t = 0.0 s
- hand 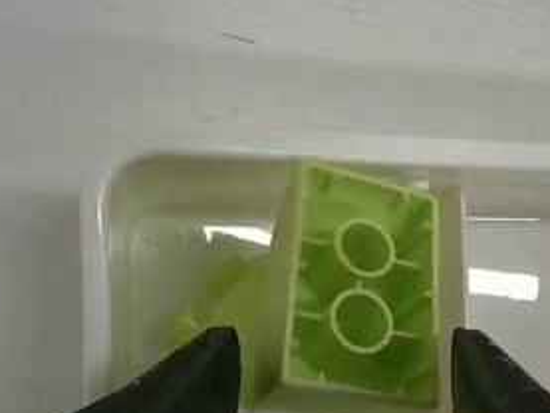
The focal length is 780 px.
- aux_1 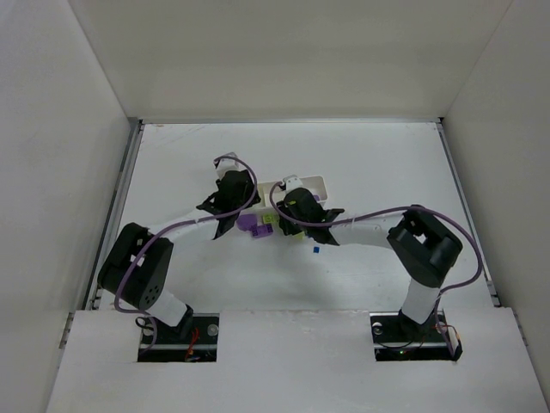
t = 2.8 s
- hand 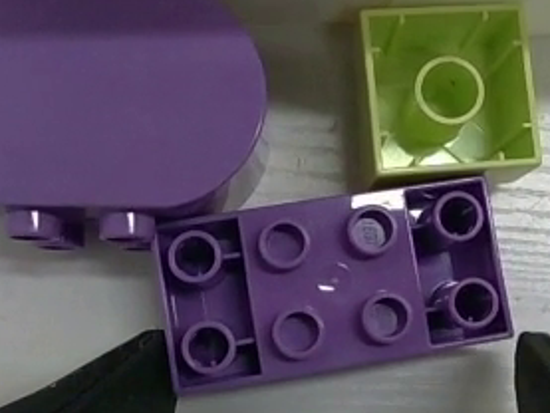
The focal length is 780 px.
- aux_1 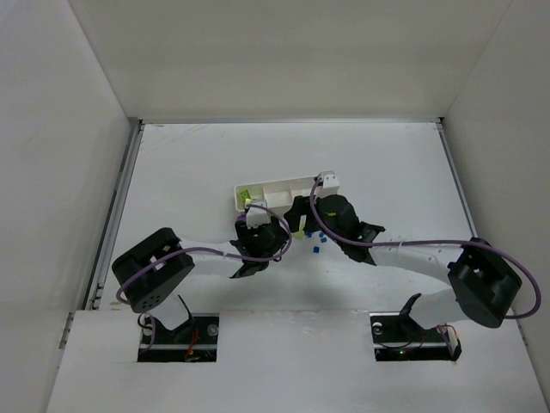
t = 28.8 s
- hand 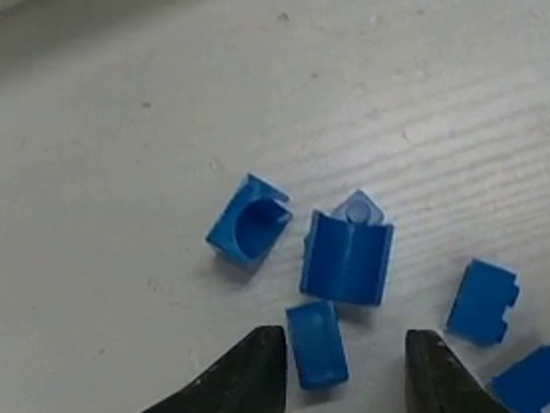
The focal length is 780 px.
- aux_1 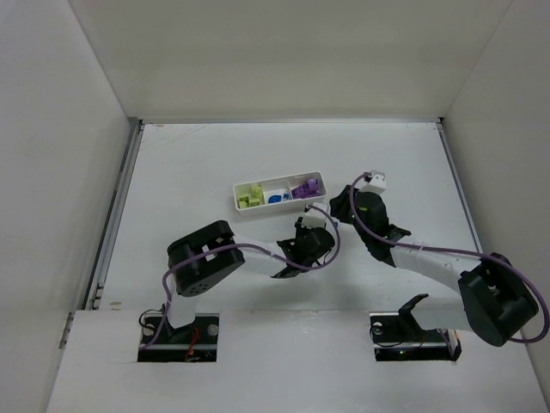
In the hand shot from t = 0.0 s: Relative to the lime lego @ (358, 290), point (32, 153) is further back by 72 millimeters.
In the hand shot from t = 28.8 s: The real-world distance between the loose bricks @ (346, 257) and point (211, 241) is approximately 26 millimeters.
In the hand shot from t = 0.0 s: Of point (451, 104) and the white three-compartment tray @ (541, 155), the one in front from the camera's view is the white three-compartment tray @ (541, 155).
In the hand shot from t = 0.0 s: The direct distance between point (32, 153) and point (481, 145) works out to 116 millimeters.
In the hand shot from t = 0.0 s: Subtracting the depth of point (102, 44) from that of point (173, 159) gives -57 millimeters.
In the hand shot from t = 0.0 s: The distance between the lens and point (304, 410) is 149 millimeters.
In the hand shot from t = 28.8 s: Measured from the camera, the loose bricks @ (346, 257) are 149 millimeters away.
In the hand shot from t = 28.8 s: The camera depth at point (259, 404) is 126 millimeters.
